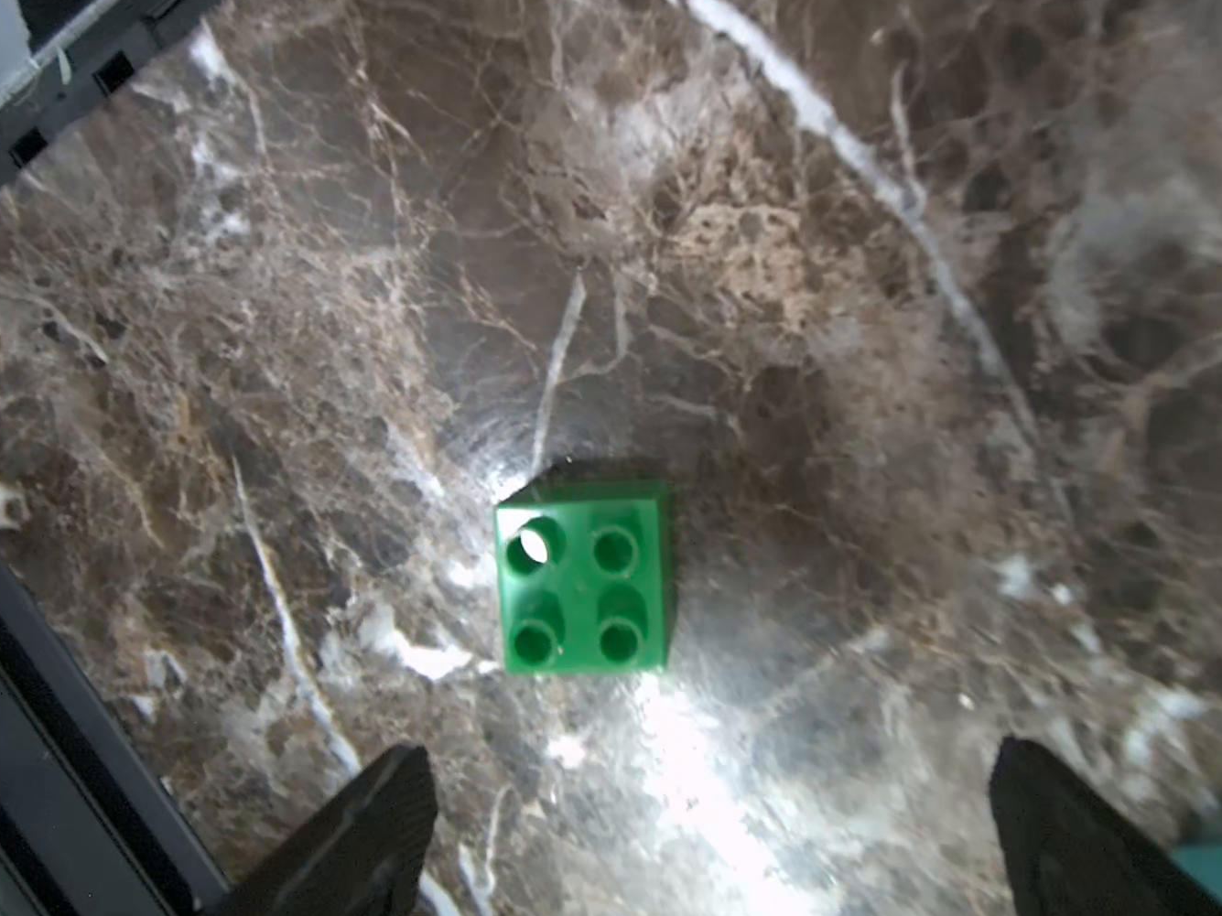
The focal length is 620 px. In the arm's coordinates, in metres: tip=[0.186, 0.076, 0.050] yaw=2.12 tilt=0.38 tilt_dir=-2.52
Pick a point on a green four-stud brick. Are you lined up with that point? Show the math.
Green four-stud brick: pixel (587, 584)
Where the gripper would land: (709, 645)
Offset right in the picture ≈ -0.022 m
Offset up in the picture ≈ 0.019 m
Picture right, in the arm's axes = (cos(yaw), sin(yaw)) = (cos(2.12), sin(2.12)) = (-0.522, 0.853)
Picture up, in the arm's axes = (-sin(yaw), cos(yaw)) = (-0.853, -0.522)
Move = offset right * picture right + offset up * picture up = -0.022 * (-0.522, 0.853) + 0.019 * (-0.853, -0.522) = (-0.005, -0.029) m
New position = tip + move = (0.186, 0.076) + (-0.005, -0.029) = (0.181, 0.047) m
Distance to move = sqrt((-0.005)^2 + (-0.029)^2) = 0.029 m
Lined up (within 0.02 m)? 0.029 >= 0.02, so no
